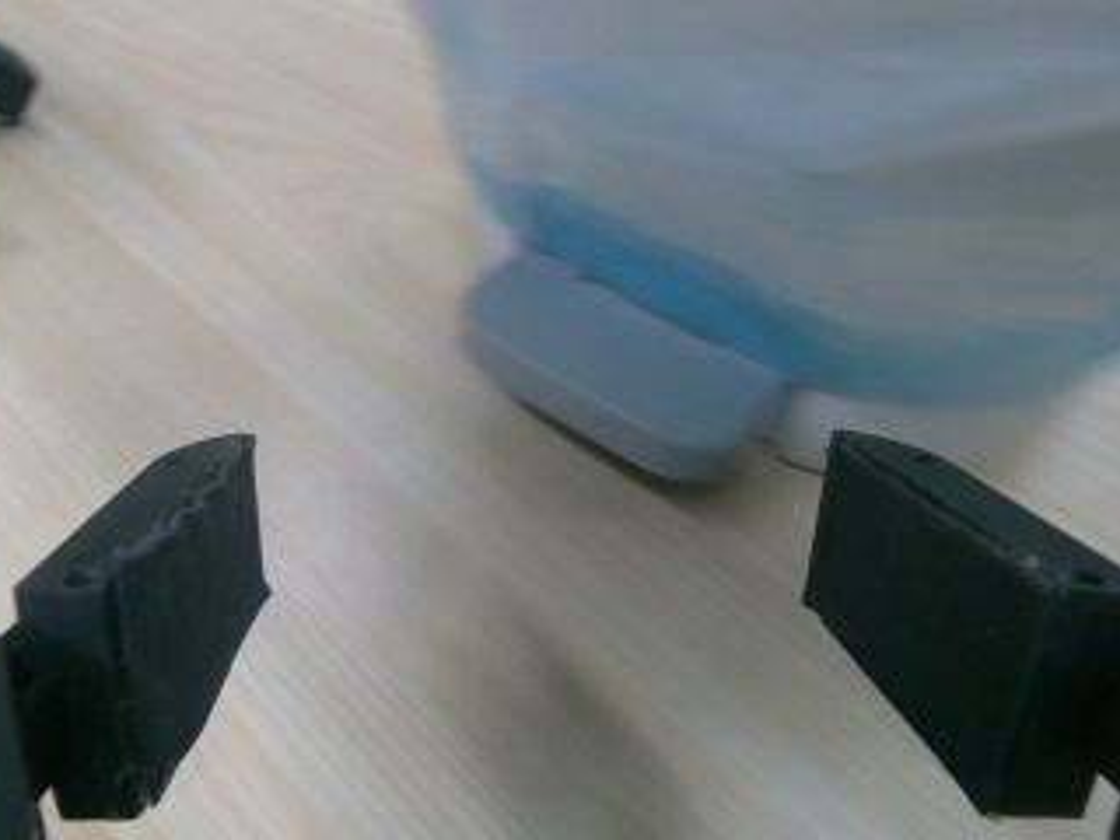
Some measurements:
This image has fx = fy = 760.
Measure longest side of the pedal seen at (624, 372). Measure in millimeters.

66 millimeters

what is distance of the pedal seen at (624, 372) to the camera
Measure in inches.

6.0 inches

